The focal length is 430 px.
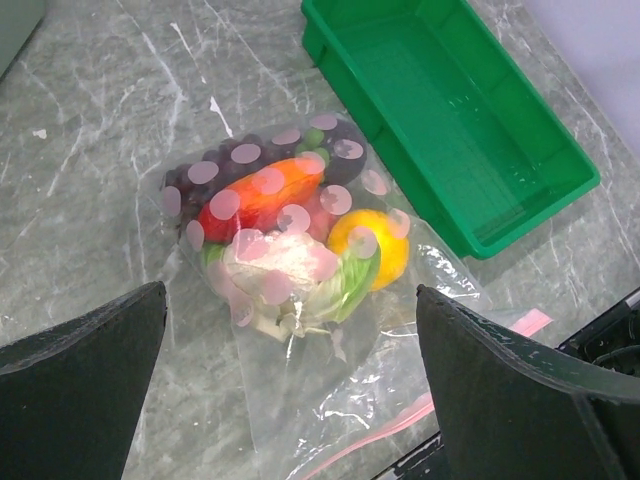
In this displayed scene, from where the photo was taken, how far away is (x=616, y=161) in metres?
0.680

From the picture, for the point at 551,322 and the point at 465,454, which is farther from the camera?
the point at 551,322

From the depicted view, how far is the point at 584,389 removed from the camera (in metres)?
0.065

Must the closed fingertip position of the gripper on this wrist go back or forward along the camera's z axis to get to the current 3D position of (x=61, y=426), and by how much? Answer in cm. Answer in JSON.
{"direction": "back", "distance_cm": 6.3}

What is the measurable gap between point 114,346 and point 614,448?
4.14 inches

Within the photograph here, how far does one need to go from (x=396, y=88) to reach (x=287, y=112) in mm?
165

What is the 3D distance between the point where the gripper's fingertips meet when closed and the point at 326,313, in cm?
19.3

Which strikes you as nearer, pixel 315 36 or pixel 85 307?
pixel 85 307

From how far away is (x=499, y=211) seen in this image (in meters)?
0.564

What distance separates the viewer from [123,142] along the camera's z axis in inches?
17.26

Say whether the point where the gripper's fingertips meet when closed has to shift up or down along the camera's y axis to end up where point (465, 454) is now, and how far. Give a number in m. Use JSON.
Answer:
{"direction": "down", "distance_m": 0.033}

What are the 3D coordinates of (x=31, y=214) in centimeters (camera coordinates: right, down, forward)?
(-26.5, -2.3, 38.5)

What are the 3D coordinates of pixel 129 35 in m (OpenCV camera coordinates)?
(-0.220, -0.236, 0.488)

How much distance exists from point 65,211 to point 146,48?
218 mm

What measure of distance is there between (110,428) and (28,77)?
0.461 meters

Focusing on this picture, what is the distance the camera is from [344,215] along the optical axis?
349 mm

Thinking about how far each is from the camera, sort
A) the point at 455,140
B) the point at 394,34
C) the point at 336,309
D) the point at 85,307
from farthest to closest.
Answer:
the point at 394,34 → the point at 455,140 → the point at 85,307 → the point at 336,309

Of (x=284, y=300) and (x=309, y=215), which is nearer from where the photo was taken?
(x=284, y=300)

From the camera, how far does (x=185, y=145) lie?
0.459 meters

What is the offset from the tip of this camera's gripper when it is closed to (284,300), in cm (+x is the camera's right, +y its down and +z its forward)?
(-1.6, 2.6, 16.7)

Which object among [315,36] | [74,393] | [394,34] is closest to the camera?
[74,393]

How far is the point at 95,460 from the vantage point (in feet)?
0.326

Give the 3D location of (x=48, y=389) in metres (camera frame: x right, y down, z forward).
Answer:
(-0.052, 0.029, 0.081)

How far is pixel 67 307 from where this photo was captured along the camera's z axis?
36.7 centimetres

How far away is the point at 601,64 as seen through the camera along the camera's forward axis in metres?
0.740

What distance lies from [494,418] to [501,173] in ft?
1.831

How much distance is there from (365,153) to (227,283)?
0.166 metres
